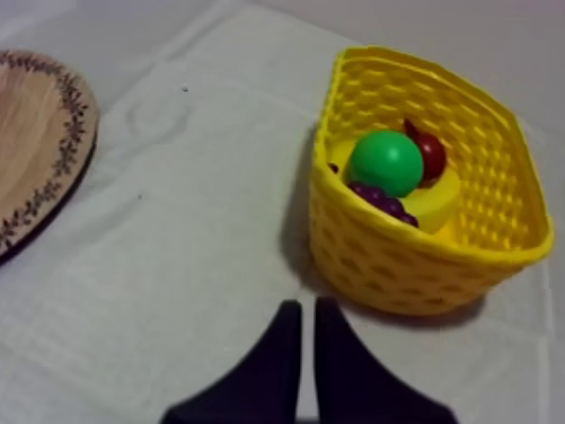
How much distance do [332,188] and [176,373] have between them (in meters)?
0.151

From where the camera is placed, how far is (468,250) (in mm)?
237

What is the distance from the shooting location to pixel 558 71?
54.4 cm

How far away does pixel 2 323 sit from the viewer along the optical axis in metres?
0.248

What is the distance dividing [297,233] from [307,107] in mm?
172

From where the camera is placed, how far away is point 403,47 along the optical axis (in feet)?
1.979

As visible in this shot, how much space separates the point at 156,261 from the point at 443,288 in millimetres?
201

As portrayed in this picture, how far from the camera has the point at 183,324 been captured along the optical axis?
28.3 centimetres

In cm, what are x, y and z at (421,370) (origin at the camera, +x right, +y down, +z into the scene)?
(10.0, 11.7, 29.4)

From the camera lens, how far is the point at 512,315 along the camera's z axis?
0.344m

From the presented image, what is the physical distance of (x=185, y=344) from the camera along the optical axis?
0.274m

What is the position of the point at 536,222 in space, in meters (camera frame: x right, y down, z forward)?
(0.188, 0.008, 0.287)

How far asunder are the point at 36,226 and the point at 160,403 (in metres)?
0.157

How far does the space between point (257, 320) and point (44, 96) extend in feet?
0.999

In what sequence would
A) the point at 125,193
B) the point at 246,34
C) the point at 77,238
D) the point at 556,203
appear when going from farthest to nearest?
the point at 246,34, the point at 556,203, the point at 125,193, the point at 77,238

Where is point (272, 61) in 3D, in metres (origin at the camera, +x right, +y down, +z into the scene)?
(-0.015, -0.183, 0.512)

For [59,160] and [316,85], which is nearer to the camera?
[59,160]

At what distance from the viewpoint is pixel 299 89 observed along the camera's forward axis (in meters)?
0.486

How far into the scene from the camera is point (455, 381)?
293 mm

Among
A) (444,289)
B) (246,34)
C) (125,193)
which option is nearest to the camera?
(444,289)

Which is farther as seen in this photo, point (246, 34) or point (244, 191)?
point (246, 34)

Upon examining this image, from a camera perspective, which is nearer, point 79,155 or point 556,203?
point 79,155

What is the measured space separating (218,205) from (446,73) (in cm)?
24.3
